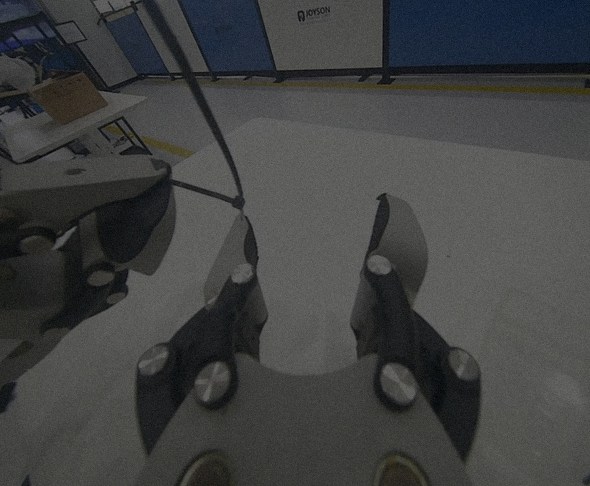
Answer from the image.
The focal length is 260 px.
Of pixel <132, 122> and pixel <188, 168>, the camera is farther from pixel <132, 122>.
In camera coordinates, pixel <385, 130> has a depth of 1.55m.
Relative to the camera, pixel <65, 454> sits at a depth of 0.23m.
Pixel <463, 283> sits 0.23m from the camera.
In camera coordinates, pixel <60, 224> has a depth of 0.09m.
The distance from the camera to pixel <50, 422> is 0.26m.
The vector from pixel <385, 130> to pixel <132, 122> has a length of 2.97m.
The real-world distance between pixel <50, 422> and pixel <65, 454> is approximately 0.04m.
